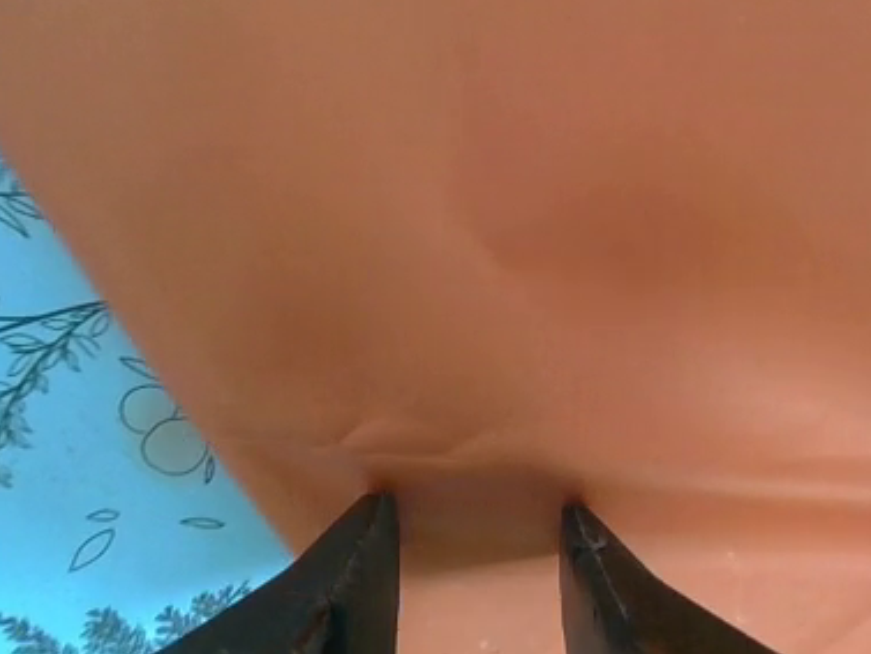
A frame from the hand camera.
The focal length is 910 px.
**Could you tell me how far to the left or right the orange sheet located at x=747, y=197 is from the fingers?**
Something like 1.8 in to the right.

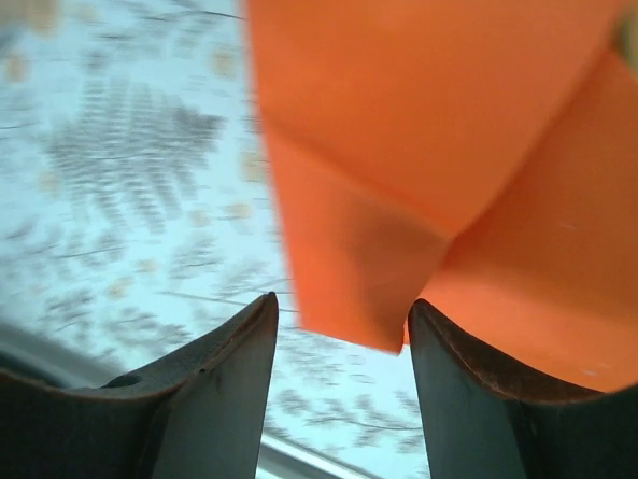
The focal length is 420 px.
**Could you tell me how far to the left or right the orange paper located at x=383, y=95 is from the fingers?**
Something like 0.7 in to the right.

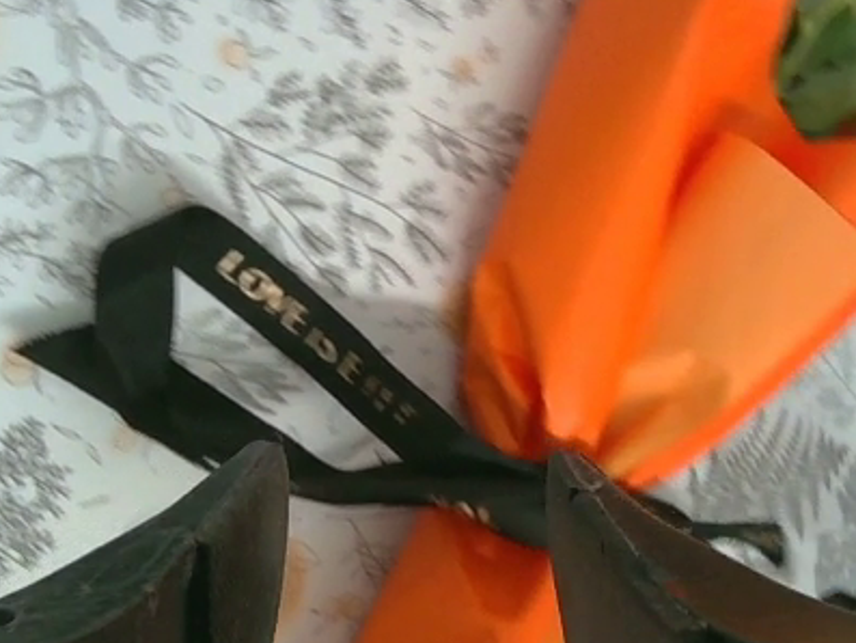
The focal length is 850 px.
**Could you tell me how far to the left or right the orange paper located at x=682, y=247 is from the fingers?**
Something like 4.1 in to the right.

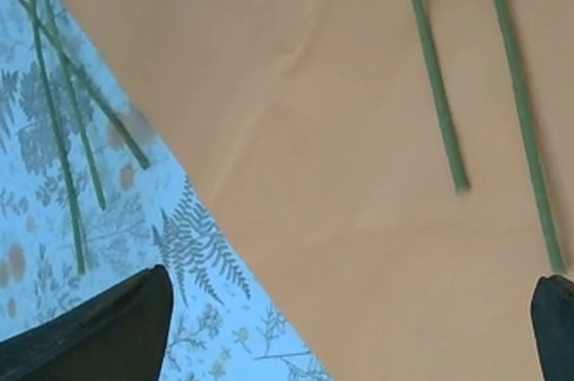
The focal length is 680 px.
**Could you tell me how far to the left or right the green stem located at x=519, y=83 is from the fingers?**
Something like 3.0 in to the right.

